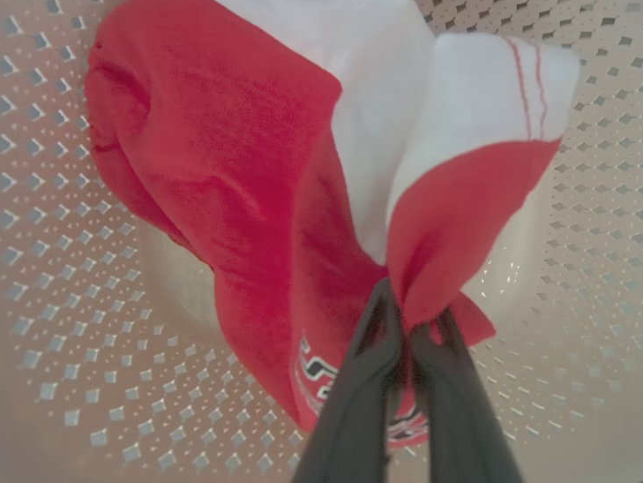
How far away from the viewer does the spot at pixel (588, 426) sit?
5.9 in.

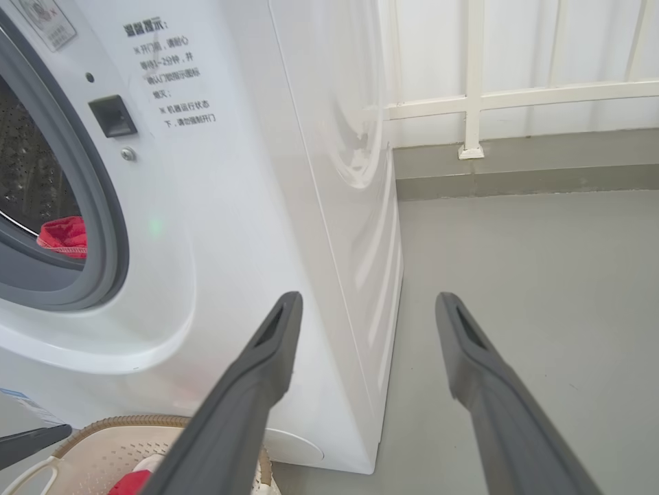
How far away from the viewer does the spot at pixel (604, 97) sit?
35.4 in.

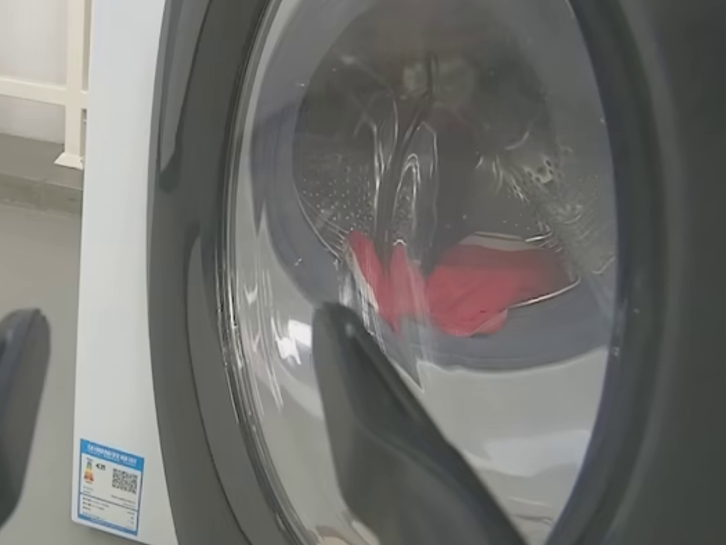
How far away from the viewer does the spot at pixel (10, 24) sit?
50.4 in.

